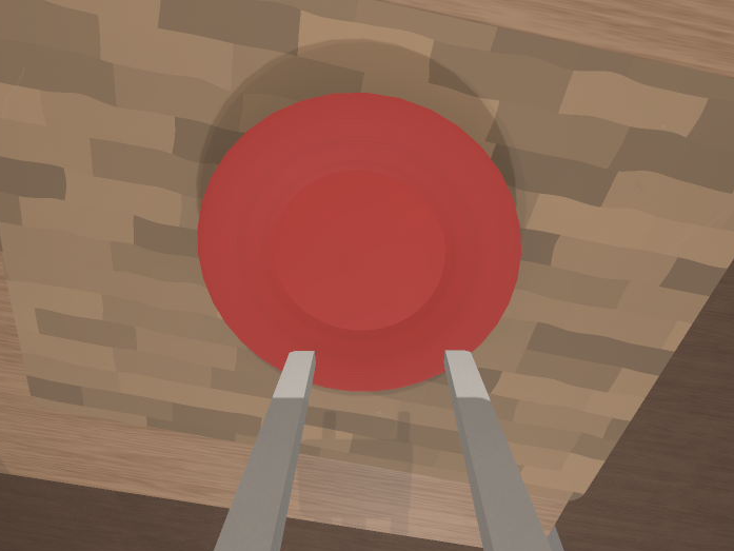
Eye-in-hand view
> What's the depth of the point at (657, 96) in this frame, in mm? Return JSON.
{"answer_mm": 202}
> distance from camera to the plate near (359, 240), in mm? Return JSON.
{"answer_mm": 236}
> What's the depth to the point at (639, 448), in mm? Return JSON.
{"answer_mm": 1192}
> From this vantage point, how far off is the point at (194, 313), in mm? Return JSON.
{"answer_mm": 267}
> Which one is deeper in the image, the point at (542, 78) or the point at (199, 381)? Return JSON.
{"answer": "point at (199, 381)"}
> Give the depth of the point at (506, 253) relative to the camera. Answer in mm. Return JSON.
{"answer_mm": 224}
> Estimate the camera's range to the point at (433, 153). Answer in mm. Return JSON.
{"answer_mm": 206}
